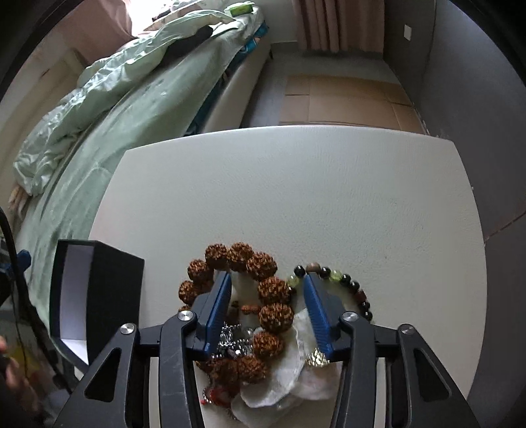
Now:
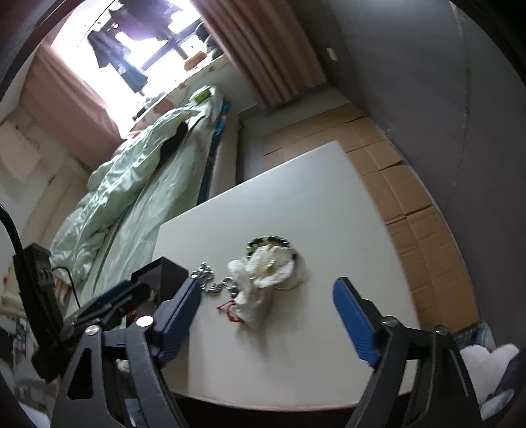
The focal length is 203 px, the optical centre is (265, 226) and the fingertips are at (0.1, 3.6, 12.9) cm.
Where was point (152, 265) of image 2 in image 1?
[84, 241]
